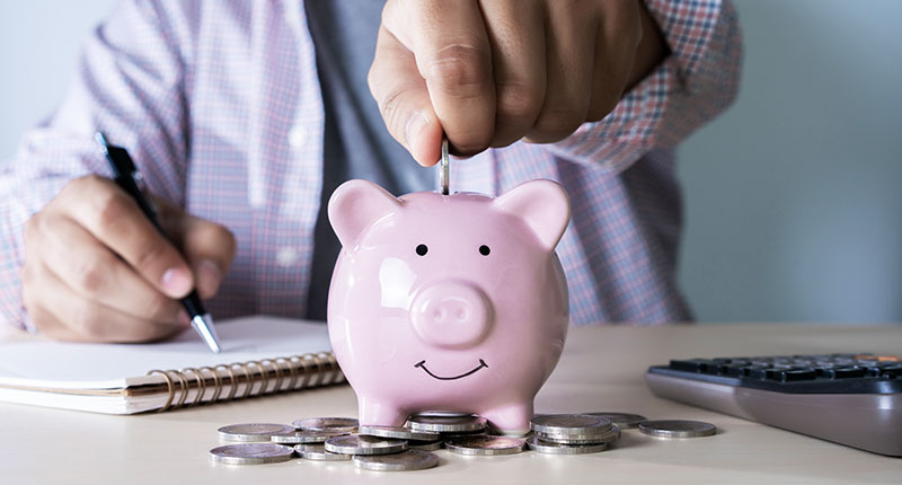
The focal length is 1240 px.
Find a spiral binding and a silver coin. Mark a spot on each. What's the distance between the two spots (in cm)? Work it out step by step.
Spiral binding: pixel (248, 379), depth ≈ 44.7 cm
Silver coin: pixel (398, 461), depth ≈ 35.0 cm
Gap in the image plane ≈ 6.0 cm
Depth gap = 44.7 − 35.0 = 9.7 cm
Total distance = √(gap in the image plane² + depth gap²) = √(6.0² + 9.7²) = 11.4 cm
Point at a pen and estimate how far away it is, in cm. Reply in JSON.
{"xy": [134, 191], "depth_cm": 61.8}
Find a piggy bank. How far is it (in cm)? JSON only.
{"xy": [449, 300], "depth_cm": 37.4}
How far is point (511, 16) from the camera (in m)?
0.422
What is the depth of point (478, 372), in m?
0.385
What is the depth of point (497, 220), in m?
0.393
